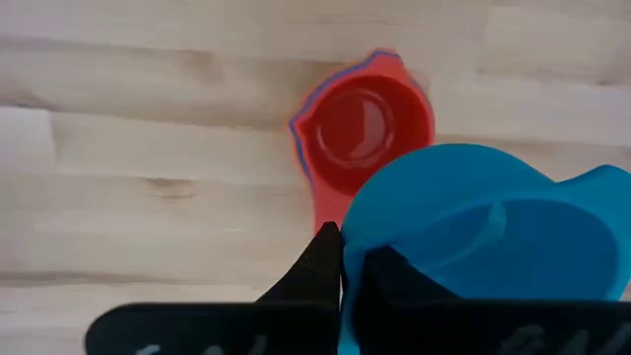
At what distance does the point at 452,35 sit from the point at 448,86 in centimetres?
3.5

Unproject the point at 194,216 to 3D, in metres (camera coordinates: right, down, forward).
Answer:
(-0.093, 0.029, 0.253)

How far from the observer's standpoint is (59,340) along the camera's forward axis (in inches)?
10.95

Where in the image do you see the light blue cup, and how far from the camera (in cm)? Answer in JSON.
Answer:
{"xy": [484, 237], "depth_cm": 12.0}

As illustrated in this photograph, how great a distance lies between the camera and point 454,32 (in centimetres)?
22.6

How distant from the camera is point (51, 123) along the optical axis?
22.4 centimetres

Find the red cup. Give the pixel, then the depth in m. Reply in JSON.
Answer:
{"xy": [364, 130], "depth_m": 0.226}

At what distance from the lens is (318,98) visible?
0.695ft

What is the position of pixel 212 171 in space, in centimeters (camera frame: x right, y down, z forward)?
(-7.6, -0.6, 24.3)

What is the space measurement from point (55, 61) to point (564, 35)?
14.07 inches

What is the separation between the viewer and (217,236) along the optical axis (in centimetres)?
26.0

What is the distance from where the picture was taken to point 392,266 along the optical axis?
0.07 metres

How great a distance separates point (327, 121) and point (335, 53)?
0.159 feet

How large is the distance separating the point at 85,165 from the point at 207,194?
9.0 centimetres

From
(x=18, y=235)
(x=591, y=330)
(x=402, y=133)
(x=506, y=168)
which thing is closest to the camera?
(x=591, y=330)

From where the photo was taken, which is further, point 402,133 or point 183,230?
point 183,230

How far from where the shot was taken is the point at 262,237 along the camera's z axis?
263mm

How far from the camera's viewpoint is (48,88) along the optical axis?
0.22 meters

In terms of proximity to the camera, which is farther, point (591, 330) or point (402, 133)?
point (402, 133)
